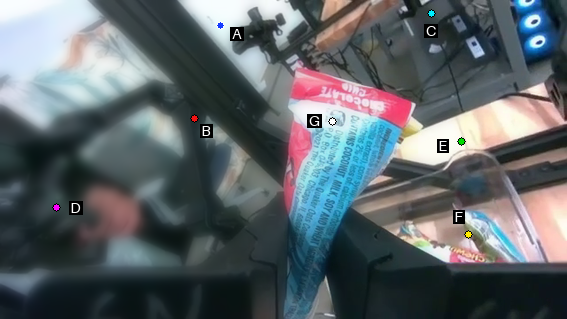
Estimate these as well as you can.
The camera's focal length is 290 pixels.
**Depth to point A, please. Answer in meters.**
3.042 metres

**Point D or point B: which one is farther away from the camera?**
point B

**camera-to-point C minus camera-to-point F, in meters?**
1.618 metres

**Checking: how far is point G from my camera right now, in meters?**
0.079 metres

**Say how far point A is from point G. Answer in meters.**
3.338 metres

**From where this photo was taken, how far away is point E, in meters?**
0.474 metres

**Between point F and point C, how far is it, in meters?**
2.110 metres

